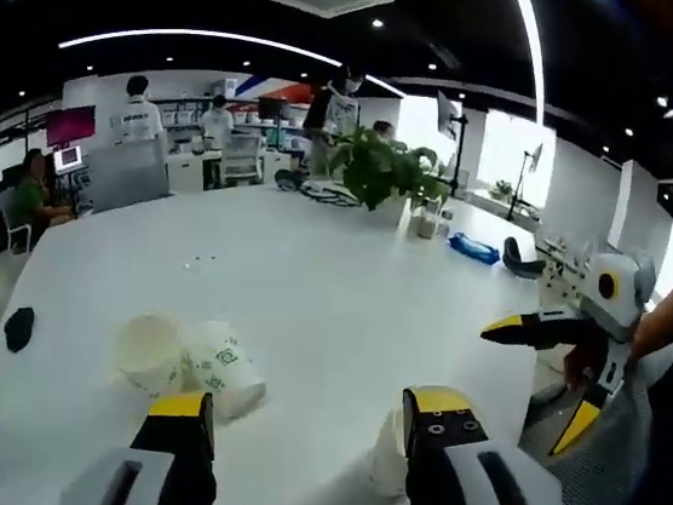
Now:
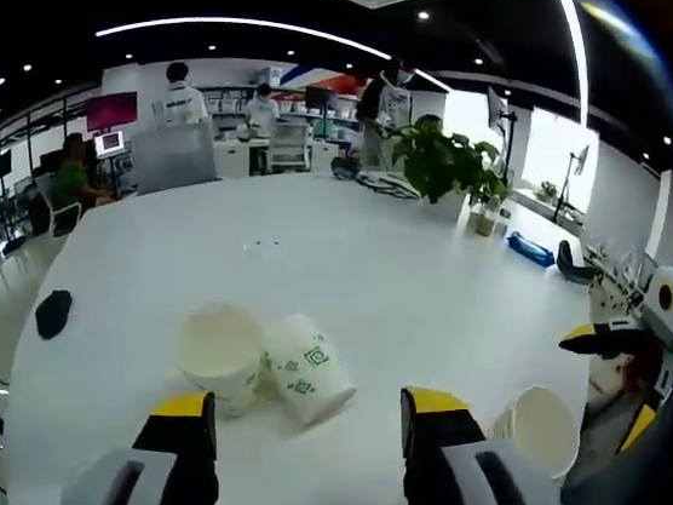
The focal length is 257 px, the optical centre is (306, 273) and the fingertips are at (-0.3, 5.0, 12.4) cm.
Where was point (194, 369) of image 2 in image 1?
[126, 369]
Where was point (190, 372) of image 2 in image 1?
[125, 371]
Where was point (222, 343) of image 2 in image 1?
[148, 346]
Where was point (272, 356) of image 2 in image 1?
[192, 357]
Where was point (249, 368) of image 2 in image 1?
[169, 367]
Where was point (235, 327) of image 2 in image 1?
[158, 332]
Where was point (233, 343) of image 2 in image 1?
[156, 346]
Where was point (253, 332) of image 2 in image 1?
[173, 336]
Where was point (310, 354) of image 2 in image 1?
[221, 354]
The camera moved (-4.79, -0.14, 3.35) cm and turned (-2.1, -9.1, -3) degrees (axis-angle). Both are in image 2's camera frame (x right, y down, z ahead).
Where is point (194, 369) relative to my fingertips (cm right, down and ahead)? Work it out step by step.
Same point in image 1: (126, 369)
Lens distortion: too large to triangulate
Depth ≈ 15.2 cm
Right of the camera ≈ -7.5 cm
Down from the camera ≈ 6.5 cm
From the fingertips = (right, down, depth) - fingertips = (-7.5, 6.5, 15.2) - (-0.3, 5.0, 12.4) = (-7.2, 1.5, 2.8) cm
Between the fingers? no
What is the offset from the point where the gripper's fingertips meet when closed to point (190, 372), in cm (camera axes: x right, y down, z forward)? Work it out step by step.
Same point in image 1: (125, 371)
Lens distortion: too large to triangulate
Depth ≈ 15.0 cm
Right of the camera ≈ -7.7 cm
Down from the camera ≈ 6.6 cm
From the fingertips = (right, down, depth) - fingertips = (-7.7, 6.6, 15.0) - (-0.3, 5.0, 12.4) = (-7.4, 1.6, 2.6) cm
Between the fingers? no
